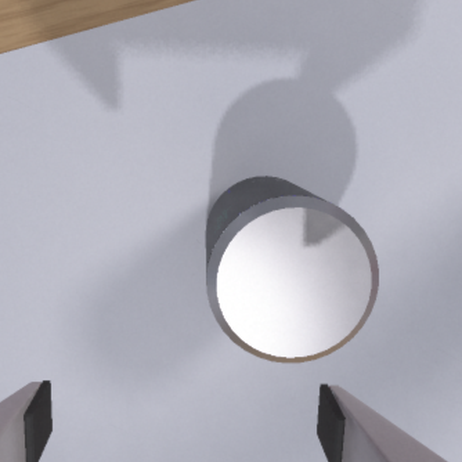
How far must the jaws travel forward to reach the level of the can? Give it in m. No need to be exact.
0.08 meters
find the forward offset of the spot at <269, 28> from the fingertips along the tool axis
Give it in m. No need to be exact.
0.20 meters
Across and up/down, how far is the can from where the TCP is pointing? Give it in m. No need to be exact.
right: 0.04 meters / up: 0.01 meters
